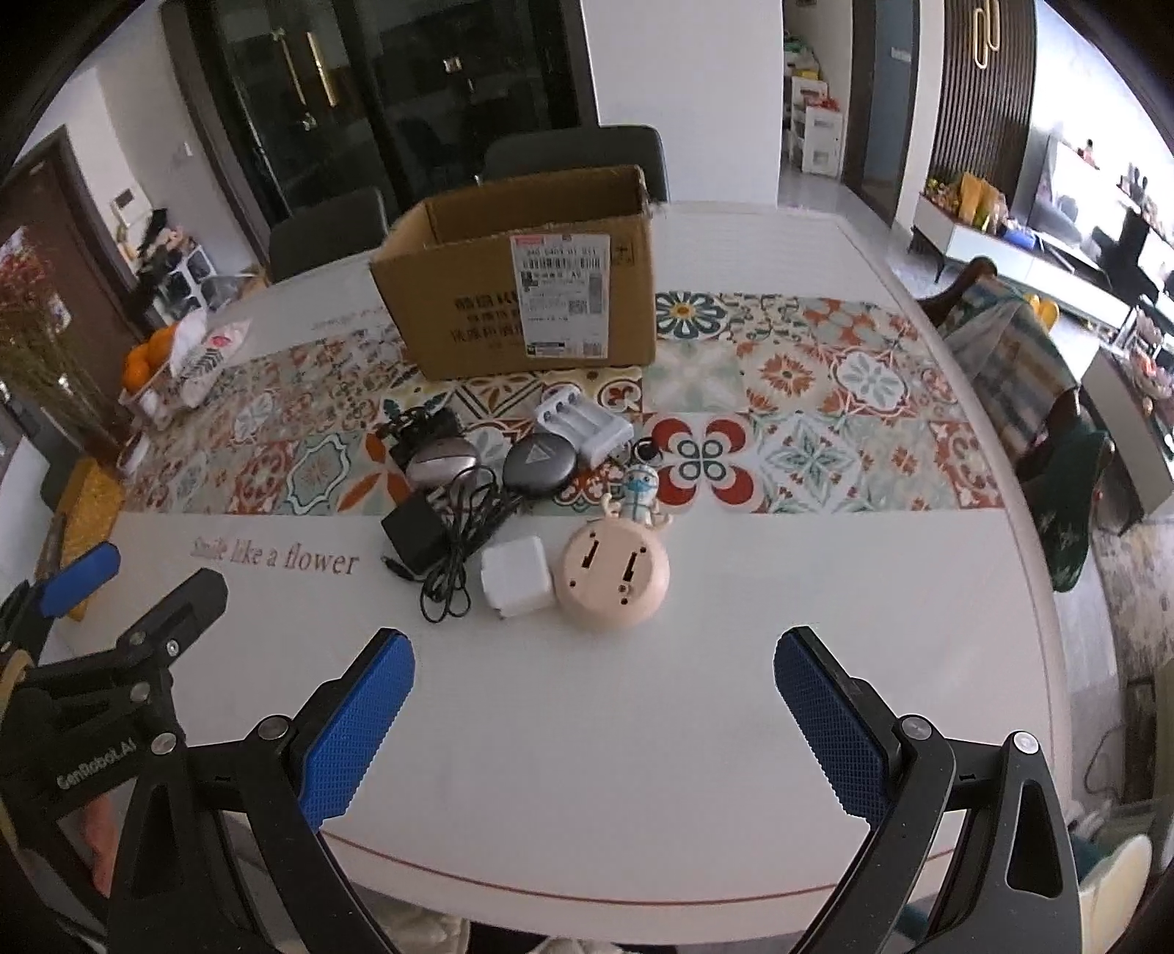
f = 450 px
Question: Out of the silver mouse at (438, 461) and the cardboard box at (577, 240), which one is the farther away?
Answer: silver mouse

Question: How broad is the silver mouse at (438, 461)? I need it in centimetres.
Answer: 5.8

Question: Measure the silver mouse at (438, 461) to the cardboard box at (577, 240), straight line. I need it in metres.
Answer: 0.200

